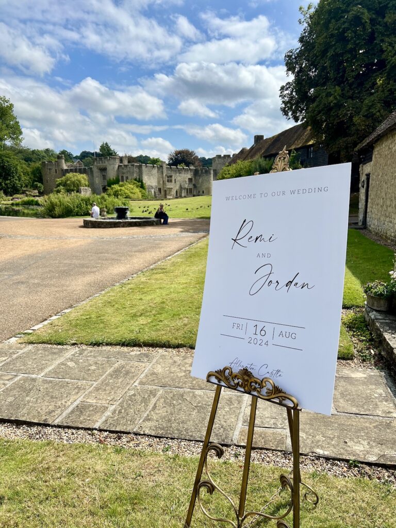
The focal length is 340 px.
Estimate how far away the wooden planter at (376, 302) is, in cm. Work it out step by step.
Edges: (365, 301), (390, 305)
Real span ~ 32.9 cm
Span in pixels = sqrt((390 - 365)**2 + (305 - 301)**2) = 25 px
Distance from the camera = focal length * real span / span in pixels = 340 * 32.9 / 25 = 447.4 cm
